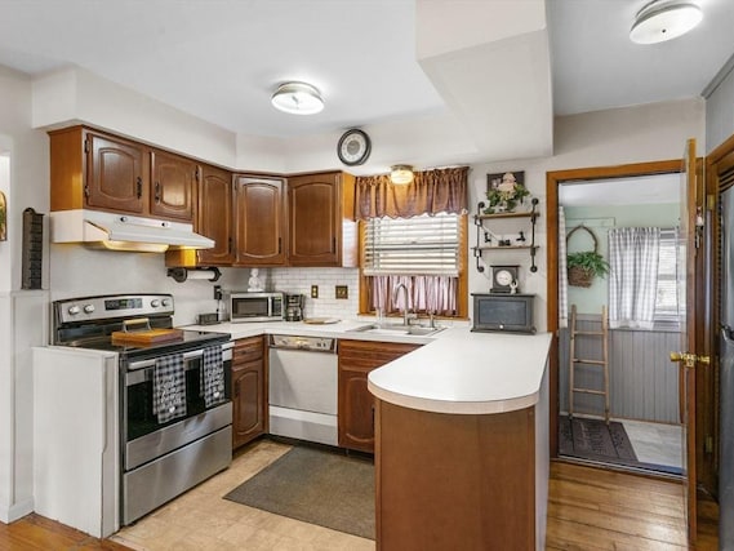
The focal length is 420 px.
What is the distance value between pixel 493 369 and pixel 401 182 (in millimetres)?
1988

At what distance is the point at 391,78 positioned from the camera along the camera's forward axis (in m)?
2.51

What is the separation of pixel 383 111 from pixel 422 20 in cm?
151

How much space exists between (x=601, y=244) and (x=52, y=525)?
5060mm

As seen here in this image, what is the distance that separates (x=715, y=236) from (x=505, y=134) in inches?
55.5

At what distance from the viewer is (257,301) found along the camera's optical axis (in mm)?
3715

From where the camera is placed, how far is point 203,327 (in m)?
3.45

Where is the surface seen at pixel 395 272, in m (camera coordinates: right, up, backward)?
(0.25, 0.02, -3.56)

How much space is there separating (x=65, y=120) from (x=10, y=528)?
7.39ft

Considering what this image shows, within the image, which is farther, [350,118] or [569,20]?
[350,118]

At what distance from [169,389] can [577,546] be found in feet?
7.67

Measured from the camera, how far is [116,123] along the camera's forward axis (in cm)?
260

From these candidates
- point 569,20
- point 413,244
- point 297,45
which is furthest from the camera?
point 413,244

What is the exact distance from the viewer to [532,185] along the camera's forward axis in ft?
10.1

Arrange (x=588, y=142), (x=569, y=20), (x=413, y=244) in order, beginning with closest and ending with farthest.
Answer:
1. (x=569, y=20)
2. (x=588, y=142)
3. (x=413, y=244)

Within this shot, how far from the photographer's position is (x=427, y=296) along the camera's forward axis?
3.48 m

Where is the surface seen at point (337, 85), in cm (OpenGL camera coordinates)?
(-18, 119, -263)

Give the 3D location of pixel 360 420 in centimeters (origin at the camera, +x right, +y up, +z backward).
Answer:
(-4, -104, -301)

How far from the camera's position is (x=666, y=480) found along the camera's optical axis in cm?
271

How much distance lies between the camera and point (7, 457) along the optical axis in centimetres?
242

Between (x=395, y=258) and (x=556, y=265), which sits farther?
(x=395, y=258)

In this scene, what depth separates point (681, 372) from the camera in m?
2.31

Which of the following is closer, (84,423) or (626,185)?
(84,423)
